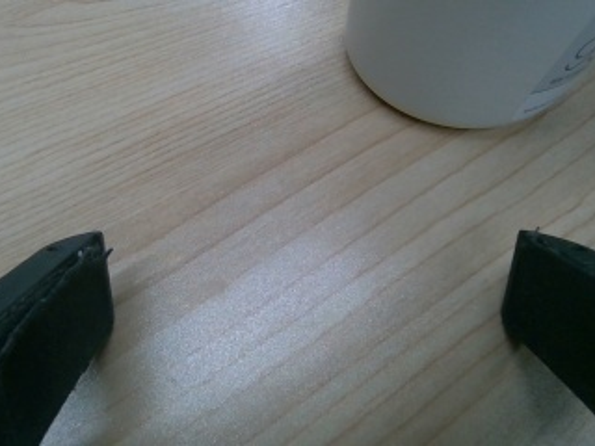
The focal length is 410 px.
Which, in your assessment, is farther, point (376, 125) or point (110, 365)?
point (376, 125)

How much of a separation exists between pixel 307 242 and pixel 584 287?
6.4 centimetres

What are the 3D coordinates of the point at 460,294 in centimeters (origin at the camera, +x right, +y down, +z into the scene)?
(4.5, 2.0, 11.5)

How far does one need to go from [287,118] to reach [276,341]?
0.234ft

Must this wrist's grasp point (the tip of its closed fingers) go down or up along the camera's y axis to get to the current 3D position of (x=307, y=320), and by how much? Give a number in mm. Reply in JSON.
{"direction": "down", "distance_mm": 18}

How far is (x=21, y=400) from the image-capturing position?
0.057 m

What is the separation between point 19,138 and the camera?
11.9 centimetres

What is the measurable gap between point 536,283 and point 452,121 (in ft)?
0.210

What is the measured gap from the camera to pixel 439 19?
105mm

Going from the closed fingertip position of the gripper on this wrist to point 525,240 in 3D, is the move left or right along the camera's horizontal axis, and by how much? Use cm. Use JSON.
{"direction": "right", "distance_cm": 4.7}

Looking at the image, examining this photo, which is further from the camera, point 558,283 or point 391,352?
point 391,352

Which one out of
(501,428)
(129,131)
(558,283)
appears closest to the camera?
(558,283)

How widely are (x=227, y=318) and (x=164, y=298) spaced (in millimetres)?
18

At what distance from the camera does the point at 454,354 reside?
0.108 meters

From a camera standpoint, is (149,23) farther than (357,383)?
Yes

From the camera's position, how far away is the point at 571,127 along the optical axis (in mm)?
144

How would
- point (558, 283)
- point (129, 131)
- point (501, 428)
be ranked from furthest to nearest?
point (129, 131) → point (501, 428) → point (558, 283)

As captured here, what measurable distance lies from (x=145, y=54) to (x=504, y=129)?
12.6 cm

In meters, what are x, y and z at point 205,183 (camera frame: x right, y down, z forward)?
(-0.028, -0.012, 0.121)

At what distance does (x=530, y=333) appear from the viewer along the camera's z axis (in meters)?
0.088

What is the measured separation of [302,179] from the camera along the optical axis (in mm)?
125

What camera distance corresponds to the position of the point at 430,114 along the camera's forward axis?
13.2 centimetres

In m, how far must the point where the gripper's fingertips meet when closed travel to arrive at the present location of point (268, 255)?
0.009

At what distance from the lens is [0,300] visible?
57 millimetres

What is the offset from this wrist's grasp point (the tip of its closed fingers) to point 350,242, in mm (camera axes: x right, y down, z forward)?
(15, -2, 4)

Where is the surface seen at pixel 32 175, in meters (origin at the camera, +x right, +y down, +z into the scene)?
(-0.080, -0.014, 0.115)
